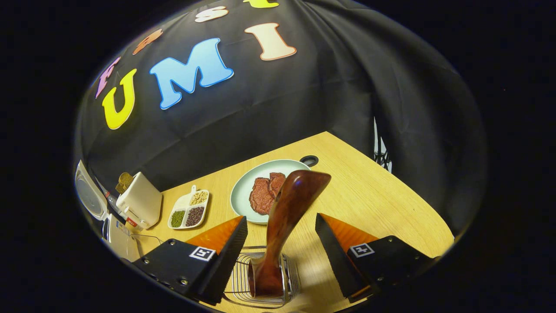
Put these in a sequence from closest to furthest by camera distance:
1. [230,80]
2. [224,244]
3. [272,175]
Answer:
[224,244]
[272,175]
[230,80]

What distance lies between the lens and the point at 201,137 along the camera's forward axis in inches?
20.55

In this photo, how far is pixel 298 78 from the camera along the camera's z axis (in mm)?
490

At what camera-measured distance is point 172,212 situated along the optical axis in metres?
0.314

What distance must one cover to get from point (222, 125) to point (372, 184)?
22.00 inches

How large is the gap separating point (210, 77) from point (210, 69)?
1.72 inches

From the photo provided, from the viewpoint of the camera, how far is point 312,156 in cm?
39.0

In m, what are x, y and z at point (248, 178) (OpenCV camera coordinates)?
(-0.082, 0.058, 0.366)

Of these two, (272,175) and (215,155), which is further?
(215,155)

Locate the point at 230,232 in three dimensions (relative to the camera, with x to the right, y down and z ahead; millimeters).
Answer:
(-43, 73, 102)

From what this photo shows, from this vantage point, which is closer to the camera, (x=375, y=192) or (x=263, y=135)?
(x=375, y=192)

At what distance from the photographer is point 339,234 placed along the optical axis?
0.092 meters

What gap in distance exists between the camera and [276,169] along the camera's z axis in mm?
371

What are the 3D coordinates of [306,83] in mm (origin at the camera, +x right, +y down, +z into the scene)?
(117, -365, 502)

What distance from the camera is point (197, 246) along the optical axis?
0.212ft

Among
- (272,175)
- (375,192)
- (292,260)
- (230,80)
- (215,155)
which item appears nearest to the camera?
(292,260)

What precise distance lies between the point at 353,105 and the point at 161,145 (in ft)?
2.953

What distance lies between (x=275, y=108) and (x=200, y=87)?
1.114 ft

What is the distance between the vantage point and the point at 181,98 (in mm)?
424

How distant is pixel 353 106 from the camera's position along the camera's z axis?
51.4 cm

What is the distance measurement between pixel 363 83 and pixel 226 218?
0.743 metres

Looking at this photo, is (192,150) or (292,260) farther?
(192,150)

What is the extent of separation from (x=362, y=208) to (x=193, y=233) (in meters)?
0.382
